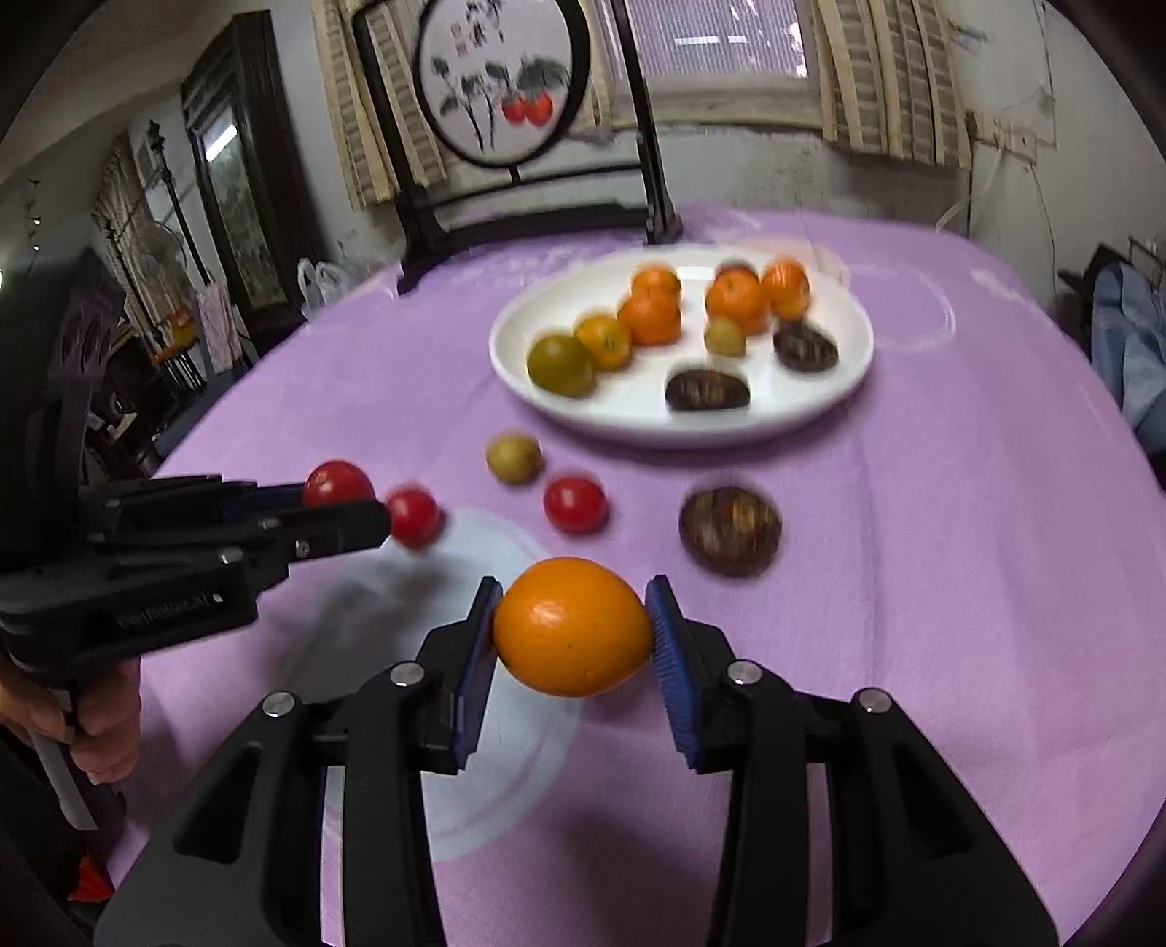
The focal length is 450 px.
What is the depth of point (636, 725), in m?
0.138
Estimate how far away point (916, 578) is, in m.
0.143
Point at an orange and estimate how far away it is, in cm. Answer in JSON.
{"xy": [572, 626], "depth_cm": 9.7}
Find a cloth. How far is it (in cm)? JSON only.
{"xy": [947, 582], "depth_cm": 13.5}
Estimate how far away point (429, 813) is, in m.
0.122
